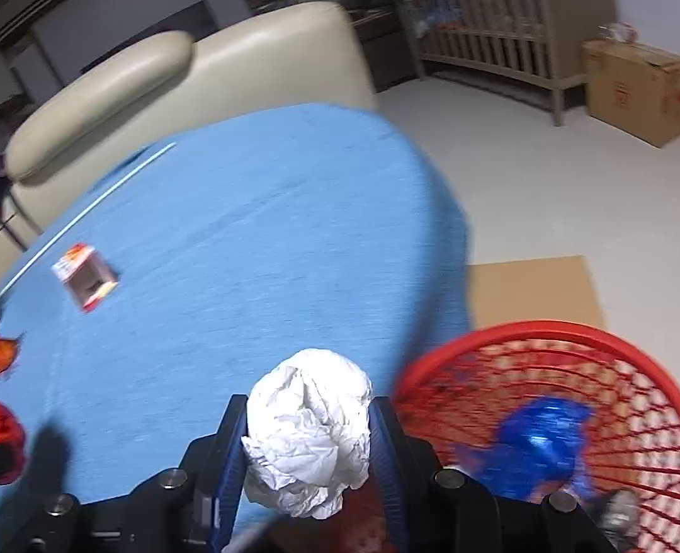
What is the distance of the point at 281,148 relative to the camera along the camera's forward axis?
0.48m

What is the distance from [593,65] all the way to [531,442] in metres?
1.86

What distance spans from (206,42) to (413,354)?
85.0cm

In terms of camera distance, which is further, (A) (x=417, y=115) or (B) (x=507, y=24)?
(A) (x=417, y=115)

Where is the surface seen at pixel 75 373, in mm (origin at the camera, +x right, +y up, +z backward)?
(-237, -85, -282)

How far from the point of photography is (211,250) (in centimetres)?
34.8

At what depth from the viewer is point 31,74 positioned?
2.97 m

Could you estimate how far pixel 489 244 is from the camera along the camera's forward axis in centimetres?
113.7

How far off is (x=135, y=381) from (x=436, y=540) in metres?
0.26

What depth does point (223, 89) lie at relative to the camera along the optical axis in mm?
762

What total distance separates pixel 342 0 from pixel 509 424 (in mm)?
4453

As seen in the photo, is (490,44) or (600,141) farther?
(490,44)

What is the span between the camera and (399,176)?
33.9 centimetres

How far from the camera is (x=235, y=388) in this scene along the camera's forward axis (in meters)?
0.22

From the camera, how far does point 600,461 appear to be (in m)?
0.22

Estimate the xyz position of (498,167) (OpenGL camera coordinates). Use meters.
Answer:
(0.635, 0.439, -1.418)

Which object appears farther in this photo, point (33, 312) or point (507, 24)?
point (507, 24)
